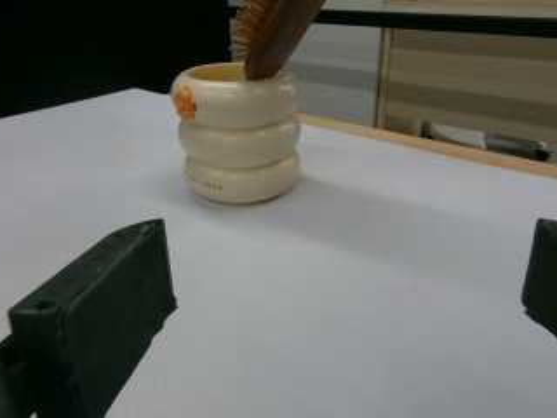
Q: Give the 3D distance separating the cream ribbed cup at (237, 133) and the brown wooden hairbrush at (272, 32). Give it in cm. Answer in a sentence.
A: The cream ribbed cup at (237, 133) and the brown wooden hairbrush at (272, 32) are 7.5 centimeters apart.
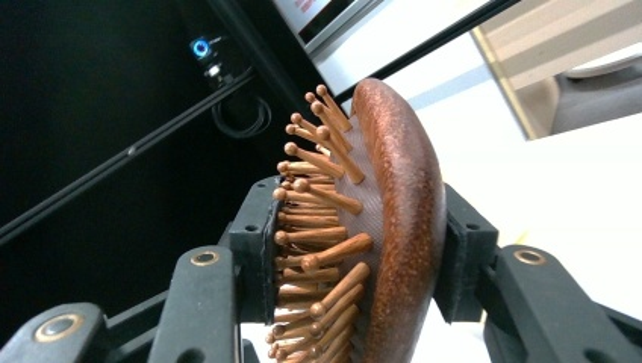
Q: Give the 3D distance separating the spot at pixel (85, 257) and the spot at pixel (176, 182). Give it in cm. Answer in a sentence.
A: The spot at pixel (85, 257) and the spot at pixel (176, 182) are 39.9 centimeters apart.
